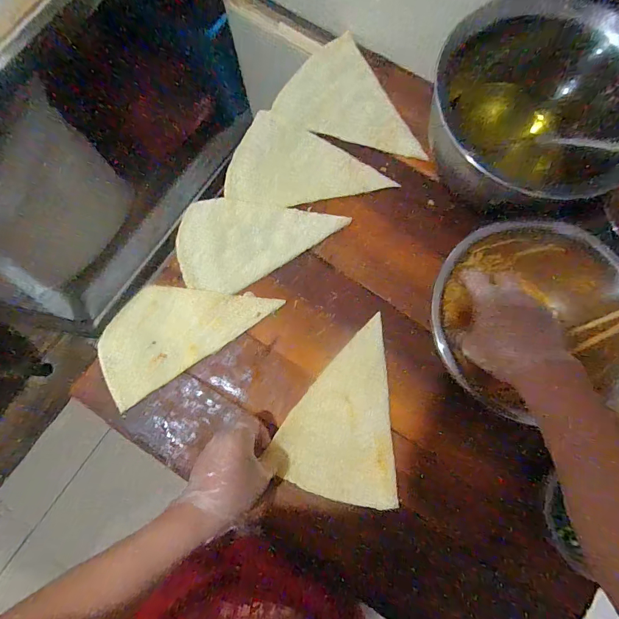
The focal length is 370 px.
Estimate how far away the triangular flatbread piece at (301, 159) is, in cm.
55.4
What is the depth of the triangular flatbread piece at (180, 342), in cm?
50.9
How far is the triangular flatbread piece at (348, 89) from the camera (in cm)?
57.3
